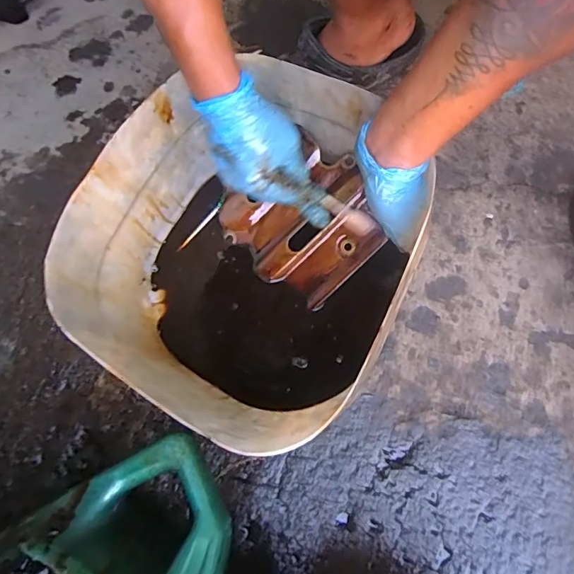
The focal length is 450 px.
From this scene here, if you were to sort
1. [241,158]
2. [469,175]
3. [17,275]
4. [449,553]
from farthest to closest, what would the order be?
[17,275]
[469,175]
[449,553]
[241,158]

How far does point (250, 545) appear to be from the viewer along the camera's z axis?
47.7cm

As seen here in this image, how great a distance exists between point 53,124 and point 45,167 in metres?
0.072

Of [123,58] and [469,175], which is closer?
[469,175]

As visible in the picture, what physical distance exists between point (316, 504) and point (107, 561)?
18.0cm

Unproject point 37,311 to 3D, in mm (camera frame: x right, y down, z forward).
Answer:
(-280, 19, 566)

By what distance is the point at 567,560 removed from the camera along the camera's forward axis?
41.7 cm

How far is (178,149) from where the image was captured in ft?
1.581

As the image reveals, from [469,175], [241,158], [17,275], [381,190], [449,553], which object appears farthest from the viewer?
[17,275]

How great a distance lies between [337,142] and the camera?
47.6 cm

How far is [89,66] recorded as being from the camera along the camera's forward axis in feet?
2.103

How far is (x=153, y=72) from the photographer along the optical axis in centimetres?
61.3

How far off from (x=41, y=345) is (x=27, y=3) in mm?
519

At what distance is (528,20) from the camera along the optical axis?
236mm

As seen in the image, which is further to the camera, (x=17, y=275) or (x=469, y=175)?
(x=17, y=275)

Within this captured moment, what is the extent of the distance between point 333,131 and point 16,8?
554 mm

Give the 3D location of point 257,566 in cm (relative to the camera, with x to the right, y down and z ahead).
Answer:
(-2.0, 25.3, 47.1)

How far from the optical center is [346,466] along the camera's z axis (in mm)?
472

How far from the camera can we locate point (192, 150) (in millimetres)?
503

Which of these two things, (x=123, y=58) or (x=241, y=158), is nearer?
(x=241, y=158)

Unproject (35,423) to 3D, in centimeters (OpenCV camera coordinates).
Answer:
(-25.9, 13.5, 54.2)

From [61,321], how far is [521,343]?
42.6 centimetres

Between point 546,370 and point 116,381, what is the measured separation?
1.515 ft
